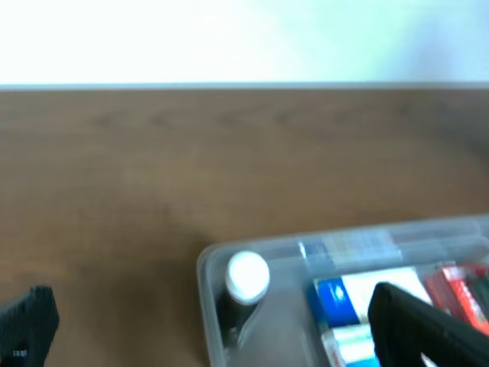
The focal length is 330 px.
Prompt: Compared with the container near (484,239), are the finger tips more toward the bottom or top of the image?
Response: The finger tips are nearer the bottom of the image than the container near (484,239).

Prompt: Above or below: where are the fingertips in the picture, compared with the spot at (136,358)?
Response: In the picture, the fingertips are above the spot at (136,358).

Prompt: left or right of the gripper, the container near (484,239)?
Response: Right, no doubt.

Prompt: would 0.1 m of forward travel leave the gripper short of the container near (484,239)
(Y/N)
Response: Y

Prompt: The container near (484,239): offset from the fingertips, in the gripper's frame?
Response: The gripper should go 0.280 m right, 0.122 m down and 0.201 m forward.

